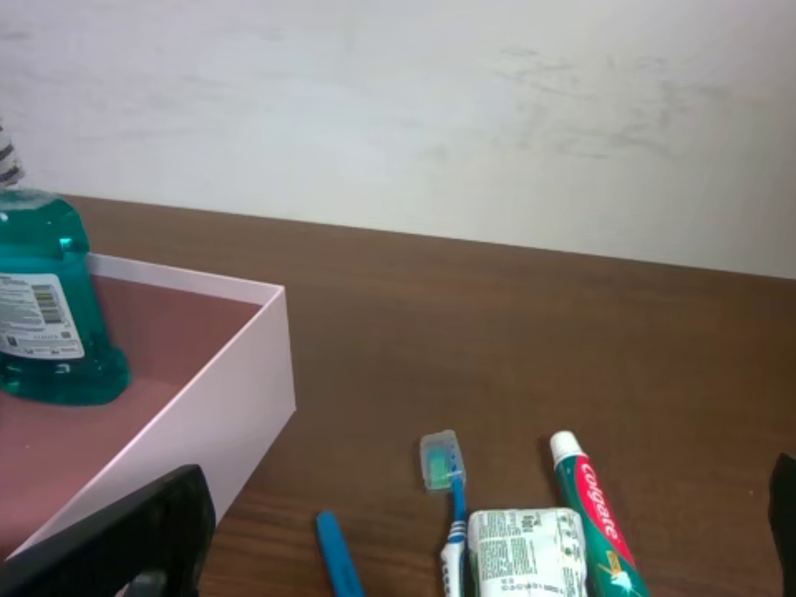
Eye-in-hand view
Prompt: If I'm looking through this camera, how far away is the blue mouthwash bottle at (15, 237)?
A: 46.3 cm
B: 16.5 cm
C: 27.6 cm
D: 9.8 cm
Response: C

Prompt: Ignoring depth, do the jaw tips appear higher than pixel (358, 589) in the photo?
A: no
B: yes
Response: B

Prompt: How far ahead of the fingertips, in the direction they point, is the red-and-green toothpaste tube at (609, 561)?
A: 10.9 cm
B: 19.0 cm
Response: A

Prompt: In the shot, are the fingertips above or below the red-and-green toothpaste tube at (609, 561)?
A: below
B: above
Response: B

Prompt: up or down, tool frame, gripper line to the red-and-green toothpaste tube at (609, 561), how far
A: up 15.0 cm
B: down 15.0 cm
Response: B

